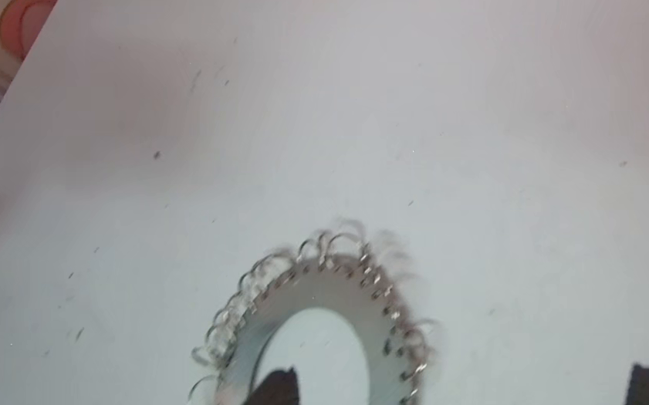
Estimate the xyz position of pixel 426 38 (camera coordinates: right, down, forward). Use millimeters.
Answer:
(72, -110, 360)

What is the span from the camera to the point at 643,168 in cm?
24.8

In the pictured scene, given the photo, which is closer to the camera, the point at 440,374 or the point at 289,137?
the point at 440,374

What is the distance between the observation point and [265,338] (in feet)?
1.234

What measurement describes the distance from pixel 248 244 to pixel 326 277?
0.074 meters

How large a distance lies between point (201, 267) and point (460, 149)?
0.698 ft

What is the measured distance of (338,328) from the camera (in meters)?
0.344

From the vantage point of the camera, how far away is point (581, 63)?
0.283 metres

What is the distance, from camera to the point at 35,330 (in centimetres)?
52.0

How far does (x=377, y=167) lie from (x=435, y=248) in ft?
0.231

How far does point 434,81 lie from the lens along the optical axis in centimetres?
34.7

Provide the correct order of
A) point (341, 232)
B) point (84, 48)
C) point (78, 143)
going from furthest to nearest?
point (84, 48) → point (78, 143) → point (341, 232)

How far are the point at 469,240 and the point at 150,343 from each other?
250 mm

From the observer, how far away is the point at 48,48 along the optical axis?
67.5 centimetres

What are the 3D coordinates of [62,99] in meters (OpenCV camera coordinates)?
(-0.260, -0.106, 0.617)

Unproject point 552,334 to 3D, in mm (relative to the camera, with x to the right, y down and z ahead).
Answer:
(117, 64, 262)

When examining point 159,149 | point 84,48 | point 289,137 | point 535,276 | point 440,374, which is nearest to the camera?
point 535,276

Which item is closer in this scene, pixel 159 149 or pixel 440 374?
pixel 440 374

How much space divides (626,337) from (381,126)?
199 mm

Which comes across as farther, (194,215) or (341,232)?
(194,215)

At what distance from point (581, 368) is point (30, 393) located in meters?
0.422

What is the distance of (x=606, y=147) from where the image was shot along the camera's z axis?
0.264m

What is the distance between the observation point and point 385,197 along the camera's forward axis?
0.347 m
